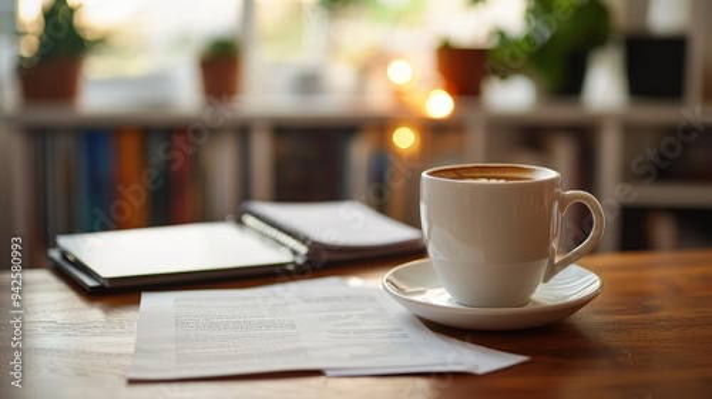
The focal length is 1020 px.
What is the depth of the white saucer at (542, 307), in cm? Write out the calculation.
Edge pixels: (382, 285), (600, 292)
Real size ~ 19.8 cm
Size in the image = sqrt((600 - 382)**2 + (292 - 285)**2) = 218 px
Depth = focal length * real size / size in the image = 1020 * 19.8 / 218 = 92.6 cm
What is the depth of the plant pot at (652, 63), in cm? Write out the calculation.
Edge pixels: (656, 37), (656, 98)
Real size ~ 14.5 cm
Size in the image = 98 - 37 = 61 px
Depth = focal length * real size / size in the image = 1020 * 14.5 / 61 = 242.5 cm
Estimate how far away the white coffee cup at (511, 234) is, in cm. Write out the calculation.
Edge pixels: (420, 227), (604, 227)
Real size ~ 16.1 cm
Size in the image = 604 - 420 = 184 px
Depth = focal length * real size / size in the image = 1020 * 16.1 / 184 = 89.2 cm
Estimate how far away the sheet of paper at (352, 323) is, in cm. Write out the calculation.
Edge pixels: (130, 366), (526, 358)
Real size ~ 34.1 cm
Size in the image = sqrt((526 - 130)**2 + (366 - 358)**2) = 396 px
Depth = focal length * real size / size in the image = 1020 * 34.1 / 396 = 87.8 cm
